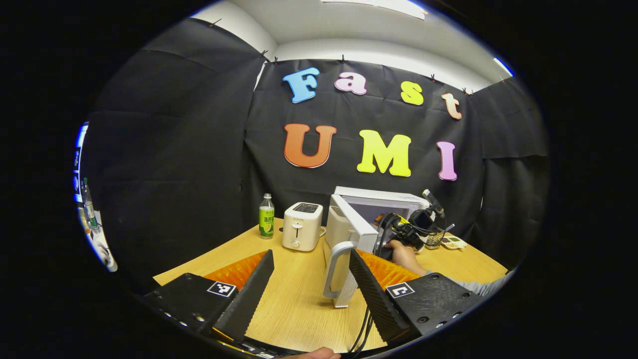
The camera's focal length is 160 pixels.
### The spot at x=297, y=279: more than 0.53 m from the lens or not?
nope

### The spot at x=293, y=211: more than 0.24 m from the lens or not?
yep

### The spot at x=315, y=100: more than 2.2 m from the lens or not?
nope

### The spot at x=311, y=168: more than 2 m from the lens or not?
nope

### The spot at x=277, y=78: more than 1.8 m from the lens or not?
nope

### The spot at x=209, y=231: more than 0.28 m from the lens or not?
yep

